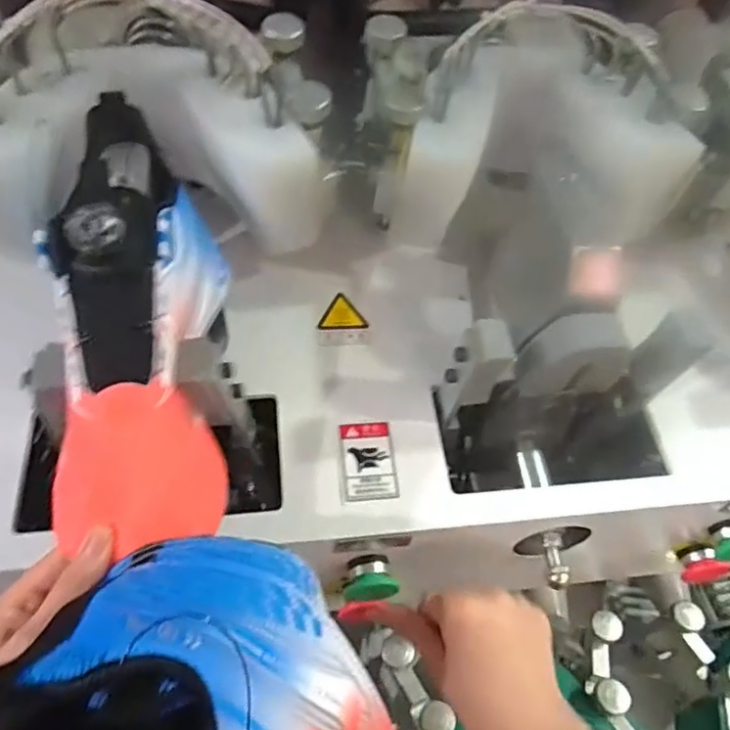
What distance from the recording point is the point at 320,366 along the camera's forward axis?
44.4 centimetres

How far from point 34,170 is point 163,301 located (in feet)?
0.545

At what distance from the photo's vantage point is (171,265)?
331mm

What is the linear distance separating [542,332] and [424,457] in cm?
11.6

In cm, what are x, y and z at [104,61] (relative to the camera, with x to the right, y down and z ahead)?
(-18.3, -21.4, 41.7)

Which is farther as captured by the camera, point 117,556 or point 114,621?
point 117,556

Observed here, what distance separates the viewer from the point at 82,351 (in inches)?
12.10

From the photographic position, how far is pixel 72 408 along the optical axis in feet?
0.999

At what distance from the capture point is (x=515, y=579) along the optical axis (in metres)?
0.448

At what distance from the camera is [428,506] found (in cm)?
39.3

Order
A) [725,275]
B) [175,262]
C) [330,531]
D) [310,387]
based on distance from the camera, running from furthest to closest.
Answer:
[725,275], [310,387], [330,531], [175,262]

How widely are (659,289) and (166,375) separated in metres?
0.415

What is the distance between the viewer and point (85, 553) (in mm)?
291

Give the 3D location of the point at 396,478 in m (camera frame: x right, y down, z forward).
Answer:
(0.021, 0.076, 0.401)

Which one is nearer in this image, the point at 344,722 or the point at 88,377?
the point at 344,722

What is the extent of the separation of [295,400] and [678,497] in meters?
0.278

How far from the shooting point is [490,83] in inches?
17.29

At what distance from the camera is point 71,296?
1.025ft

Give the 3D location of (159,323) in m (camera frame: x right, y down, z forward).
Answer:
(-0.110, -0.022, 0.319)

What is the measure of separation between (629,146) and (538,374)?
174 mm

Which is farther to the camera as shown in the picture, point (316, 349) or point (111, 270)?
point (316, 349)

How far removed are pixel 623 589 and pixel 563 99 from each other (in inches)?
22.33

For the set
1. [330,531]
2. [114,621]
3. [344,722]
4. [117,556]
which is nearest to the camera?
[114,621]
